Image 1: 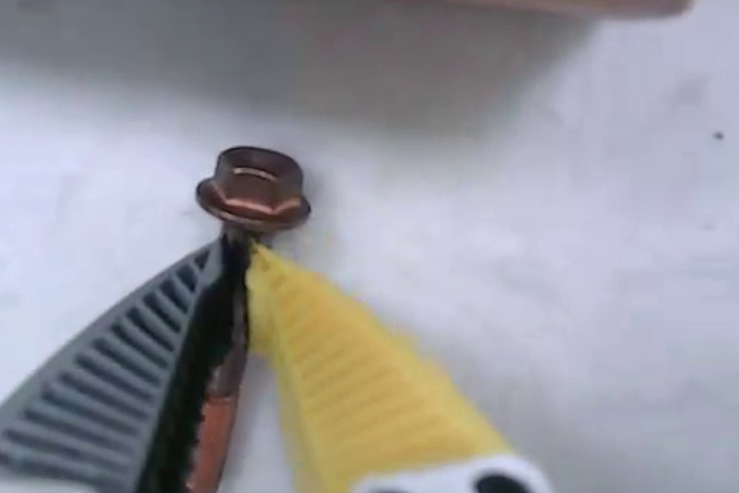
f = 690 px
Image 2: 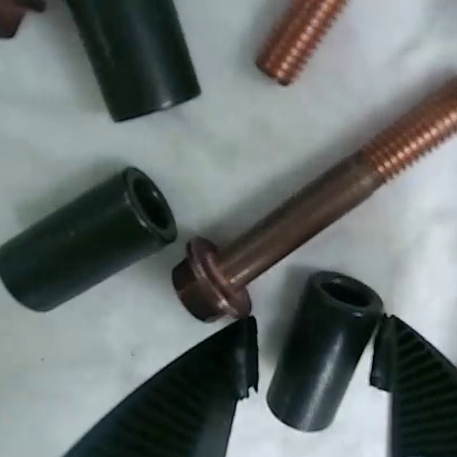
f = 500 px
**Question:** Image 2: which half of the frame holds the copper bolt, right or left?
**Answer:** right

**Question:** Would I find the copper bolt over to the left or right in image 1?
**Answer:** left

